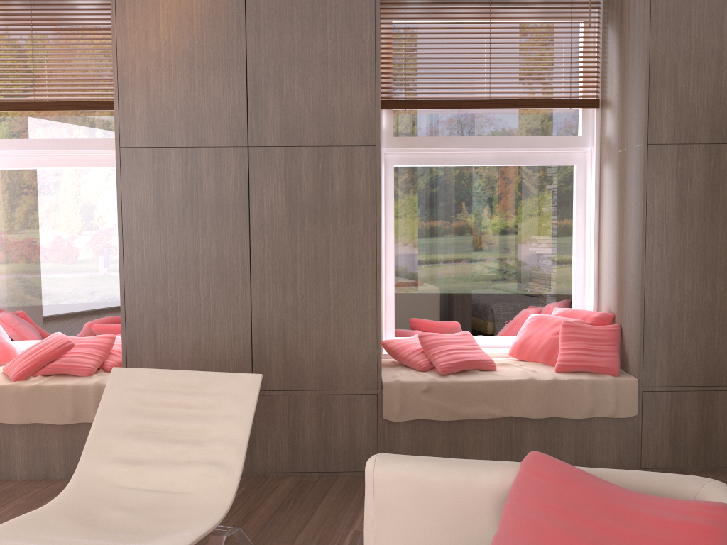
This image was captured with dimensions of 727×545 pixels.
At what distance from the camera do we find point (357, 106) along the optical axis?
3.34m

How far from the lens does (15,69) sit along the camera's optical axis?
3.87 m

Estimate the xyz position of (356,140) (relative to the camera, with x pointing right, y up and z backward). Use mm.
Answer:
(-36, 701, -3351)

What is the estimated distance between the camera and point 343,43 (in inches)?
131

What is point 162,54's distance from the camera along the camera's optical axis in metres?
3.31

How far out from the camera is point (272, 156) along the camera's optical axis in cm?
335

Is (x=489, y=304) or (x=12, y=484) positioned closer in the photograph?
(x=12, y=484)

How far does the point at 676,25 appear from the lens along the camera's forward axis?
3329 millimetres

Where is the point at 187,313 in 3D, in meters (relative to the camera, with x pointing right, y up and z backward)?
(-0.95, -0.22, -3.40)

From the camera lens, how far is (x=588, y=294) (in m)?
4.08

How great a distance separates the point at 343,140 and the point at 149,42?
1137 mm

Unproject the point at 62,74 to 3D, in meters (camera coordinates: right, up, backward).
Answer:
(-1.85, 1.22, -3.87)

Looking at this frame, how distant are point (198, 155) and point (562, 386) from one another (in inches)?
91.6

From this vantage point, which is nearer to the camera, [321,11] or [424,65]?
[321,11]

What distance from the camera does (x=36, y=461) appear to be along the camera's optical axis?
3444 millimetres

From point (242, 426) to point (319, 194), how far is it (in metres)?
1.37

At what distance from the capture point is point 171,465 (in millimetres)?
2489

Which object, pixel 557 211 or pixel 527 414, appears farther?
pixel 557 211

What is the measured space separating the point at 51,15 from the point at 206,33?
1315mm

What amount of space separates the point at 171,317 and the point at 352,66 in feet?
5.43

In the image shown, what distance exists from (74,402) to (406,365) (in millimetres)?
1851
